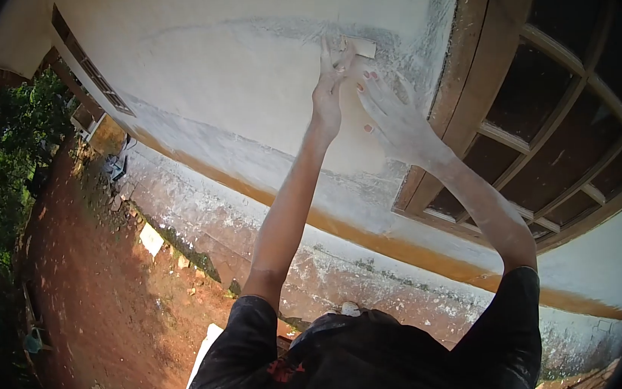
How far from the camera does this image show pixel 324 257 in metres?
1.624

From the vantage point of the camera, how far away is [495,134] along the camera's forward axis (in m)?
0.338

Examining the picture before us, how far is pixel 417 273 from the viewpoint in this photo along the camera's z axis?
1.466 m

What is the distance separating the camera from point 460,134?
1.299ft

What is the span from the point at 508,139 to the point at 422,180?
296mm

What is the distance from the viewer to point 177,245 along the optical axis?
6.243ft

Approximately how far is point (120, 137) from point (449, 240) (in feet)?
14.150

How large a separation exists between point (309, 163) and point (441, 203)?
1.841 ft

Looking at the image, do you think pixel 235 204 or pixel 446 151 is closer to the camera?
pixel 446 151

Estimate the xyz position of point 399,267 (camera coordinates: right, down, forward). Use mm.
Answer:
(632, 524, 1518)

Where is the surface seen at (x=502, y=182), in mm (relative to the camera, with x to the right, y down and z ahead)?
(471, -23, 426)

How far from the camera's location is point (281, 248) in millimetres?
364

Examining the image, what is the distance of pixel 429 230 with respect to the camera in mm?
869

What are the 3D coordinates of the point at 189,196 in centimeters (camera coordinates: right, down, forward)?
(-120.2, 3.2, 207.0)

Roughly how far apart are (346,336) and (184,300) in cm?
194.1

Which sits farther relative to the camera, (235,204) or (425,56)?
(235,204)

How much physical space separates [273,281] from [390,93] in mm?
361

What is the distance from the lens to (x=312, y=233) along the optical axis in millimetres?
1763

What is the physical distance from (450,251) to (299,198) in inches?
37.03

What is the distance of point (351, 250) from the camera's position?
1601mm
